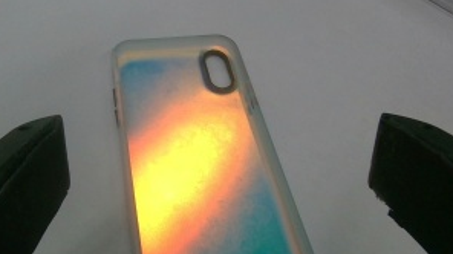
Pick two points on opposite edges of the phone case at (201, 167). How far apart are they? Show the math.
Physical size: about 7.8 cm
Edges: (124, 176), (278, 159)
Size in the image = sqrt((278 - 124)^2 + (176 - 159)^2) = 155 px
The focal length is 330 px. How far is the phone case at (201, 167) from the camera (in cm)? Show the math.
Depth = focal length * physical size / size in the image = 330 * 7.8 / 155 = 16.6 cm
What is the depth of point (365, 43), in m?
0.234
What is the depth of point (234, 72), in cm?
20.0
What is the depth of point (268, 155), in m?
0.173
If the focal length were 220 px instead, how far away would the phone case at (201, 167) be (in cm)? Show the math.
Depth = focal length * physical size / size in the image = 220 * 7.8 / 155 = 11.1 cm
